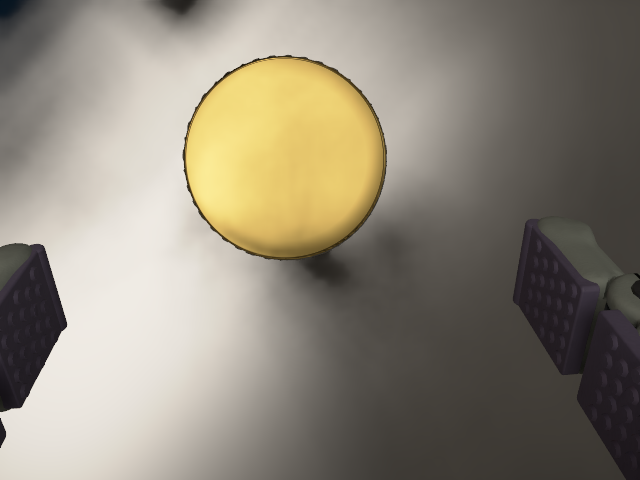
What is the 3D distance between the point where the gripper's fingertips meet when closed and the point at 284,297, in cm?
13.9

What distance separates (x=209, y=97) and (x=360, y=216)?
0.187 ft

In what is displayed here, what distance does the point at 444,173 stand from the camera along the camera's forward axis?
0.897ft

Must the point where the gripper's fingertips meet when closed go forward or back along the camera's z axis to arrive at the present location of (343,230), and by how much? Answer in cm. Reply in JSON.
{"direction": "forward", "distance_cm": 4.4}

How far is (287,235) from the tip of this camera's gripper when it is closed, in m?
0.044

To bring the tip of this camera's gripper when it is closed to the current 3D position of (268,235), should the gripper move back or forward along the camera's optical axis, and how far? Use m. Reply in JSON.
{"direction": "forward", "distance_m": 0.043}

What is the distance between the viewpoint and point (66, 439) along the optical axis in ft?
0.921

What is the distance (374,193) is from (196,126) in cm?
5.7

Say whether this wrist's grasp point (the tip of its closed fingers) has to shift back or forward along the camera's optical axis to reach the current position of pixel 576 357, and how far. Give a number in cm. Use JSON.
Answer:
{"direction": "back", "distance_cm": 1.9}

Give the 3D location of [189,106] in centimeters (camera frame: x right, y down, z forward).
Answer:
(-5.7, -5.9, 26.5)

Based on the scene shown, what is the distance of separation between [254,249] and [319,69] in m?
0.057

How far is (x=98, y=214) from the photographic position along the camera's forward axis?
269 mm

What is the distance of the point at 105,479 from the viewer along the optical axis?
0.284 meters

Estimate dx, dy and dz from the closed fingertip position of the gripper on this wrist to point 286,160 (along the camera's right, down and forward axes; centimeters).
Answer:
(-0.3, -3.1, 4.1)

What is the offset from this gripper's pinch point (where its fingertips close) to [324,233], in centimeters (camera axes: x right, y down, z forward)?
(0.8, -0.9, 4.4)

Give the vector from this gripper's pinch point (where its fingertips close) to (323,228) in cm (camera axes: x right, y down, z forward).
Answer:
(0.8, -1.1, 4.4)

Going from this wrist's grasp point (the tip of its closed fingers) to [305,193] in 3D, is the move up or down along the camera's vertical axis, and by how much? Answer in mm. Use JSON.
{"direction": "up", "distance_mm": 21}

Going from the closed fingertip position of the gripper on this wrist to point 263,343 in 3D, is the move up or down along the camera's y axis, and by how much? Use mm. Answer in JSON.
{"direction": "down", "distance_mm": 41}

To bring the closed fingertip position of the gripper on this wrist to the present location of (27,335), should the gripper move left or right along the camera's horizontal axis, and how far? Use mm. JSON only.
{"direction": "left", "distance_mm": 52}

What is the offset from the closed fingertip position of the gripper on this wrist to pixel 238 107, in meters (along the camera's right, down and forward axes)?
(-0.017, -0.046, 0.038)
